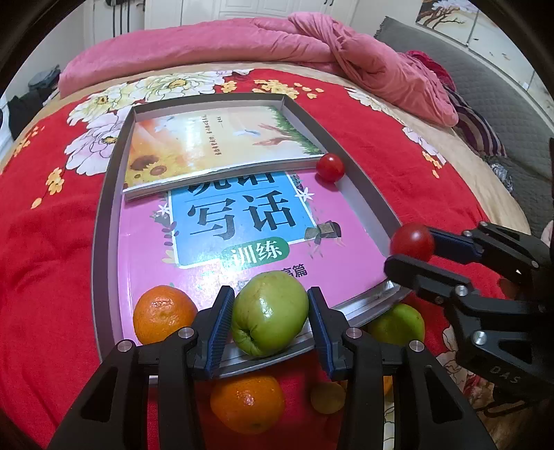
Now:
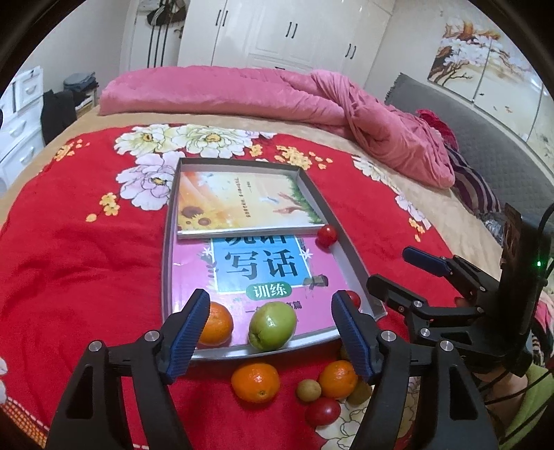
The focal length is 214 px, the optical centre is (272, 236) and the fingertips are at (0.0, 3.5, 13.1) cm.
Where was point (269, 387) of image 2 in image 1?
[267, 415]
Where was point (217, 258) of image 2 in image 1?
[177, 216]
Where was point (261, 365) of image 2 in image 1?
[254, 380]
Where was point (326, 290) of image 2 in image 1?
[339, 243]
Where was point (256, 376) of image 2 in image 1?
[246, 399]
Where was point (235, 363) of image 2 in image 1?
[214, 382]
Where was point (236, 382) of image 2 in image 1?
[216, 409]
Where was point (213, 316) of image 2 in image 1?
[161, 310]
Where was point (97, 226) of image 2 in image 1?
[40, 210]
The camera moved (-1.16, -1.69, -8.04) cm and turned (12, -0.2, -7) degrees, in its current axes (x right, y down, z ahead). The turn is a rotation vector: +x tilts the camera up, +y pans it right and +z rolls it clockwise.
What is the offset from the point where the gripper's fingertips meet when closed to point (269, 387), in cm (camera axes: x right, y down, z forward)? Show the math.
Same point in image 1: (267, 415)
Lens distortion: too large to triangulate
Depth: about 13.9 cm
Right of the camera: about -0.2 cm
Down from the camera: about 12.0 cm
Offset = (right, down, depth) - fingertips = (-0.2, 12.0, 13.9) - (0.0, 3.5, 13.1) = (-0.2, 8.5, 0.8) cm
Is that point where the fingertips would close? no
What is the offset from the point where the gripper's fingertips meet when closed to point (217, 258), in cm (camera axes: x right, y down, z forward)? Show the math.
Same point in image 1: (177, 216)
Lens distortion: too large to triangulate
Depth: about 24.1 cm
Right of the camera: about -6.4 cm
Down from the camera: about 2.4 cm
Offset = (right, down, depth) - fingertips = (-6.4, 2.4, 24.1) - (0.0, 3.5, 13.1) = (-6.4, -1.1, 11.0) cm
Is that point where the fingertips would close? no
